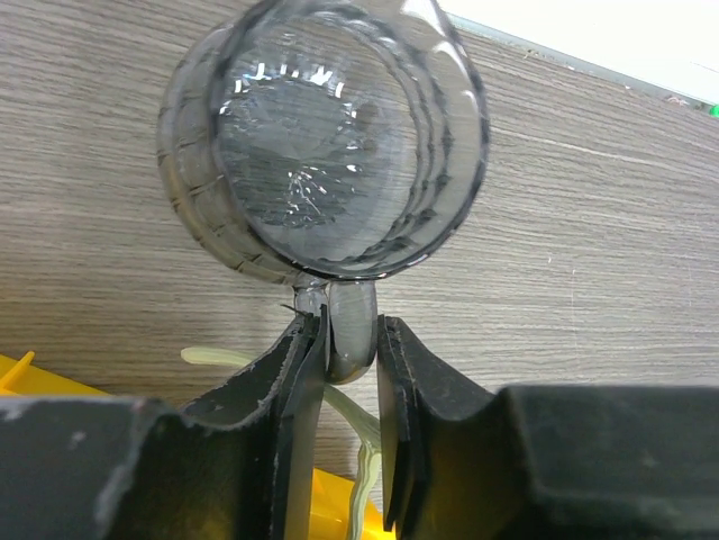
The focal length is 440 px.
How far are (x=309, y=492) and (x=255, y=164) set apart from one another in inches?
5.01

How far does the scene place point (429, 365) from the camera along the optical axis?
0.097 m

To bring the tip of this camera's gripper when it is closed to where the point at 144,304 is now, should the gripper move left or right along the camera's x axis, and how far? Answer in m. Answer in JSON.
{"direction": "left", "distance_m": 0.091}

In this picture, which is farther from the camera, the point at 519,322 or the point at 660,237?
the point at 660,237

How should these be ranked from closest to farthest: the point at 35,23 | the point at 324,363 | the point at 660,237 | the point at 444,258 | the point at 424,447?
the point at 424,447 < the point at 324,363 < the point at 35,23 < the point at 444,258 < the point at 660,237

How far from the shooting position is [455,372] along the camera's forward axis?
3.71 inches

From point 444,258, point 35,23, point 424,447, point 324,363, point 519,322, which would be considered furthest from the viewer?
point 519,322

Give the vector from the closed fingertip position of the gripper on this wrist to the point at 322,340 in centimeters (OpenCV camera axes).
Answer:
(-0.7, 0.1, -2.5)

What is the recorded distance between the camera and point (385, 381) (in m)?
0.119

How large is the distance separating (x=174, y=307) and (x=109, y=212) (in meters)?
0.048

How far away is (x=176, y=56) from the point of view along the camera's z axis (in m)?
0.182

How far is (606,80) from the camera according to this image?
0.256 m

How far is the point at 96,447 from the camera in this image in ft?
0.104

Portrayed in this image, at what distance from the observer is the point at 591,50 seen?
258 mm

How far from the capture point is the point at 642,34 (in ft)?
0.891

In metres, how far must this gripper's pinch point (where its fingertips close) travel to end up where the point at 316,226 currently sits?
0.066

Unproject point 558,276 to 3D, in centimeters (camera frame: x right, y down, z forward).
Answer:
(12.1, 0.2, 26.8)

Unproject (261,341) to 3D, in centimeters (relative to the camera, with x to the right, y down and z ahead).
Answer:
(-4.8, 3.3, 21.2)

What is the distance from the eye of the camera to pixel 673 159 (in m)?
0.285

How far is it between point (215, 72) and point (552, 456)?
5.20 inches

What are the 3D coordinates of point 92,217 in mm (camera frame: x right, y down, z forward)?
(-111, -23, 181)

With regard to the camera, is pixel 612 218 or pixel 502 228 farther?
pixel 612 218

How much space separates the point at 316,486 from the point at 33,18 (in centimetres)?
21.6

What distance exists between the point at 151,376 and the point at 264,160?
109 mm

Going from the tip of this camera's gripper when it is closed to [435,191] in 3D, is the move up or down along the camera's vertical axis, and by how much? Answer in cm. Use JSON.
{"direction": "up", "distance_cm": 4.5}

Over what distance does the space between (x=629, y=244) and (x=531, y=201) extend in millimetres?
85

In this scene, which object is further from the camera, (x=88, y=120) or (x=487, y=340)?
(x=487, y=340)
